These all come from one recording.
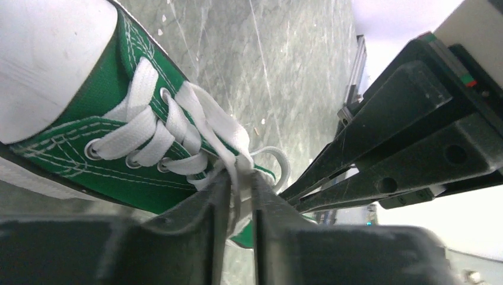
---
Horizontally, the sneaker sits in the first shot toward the left.
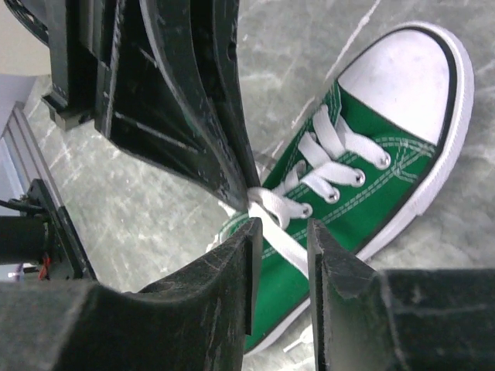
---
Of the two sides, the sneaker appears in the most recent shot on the right.
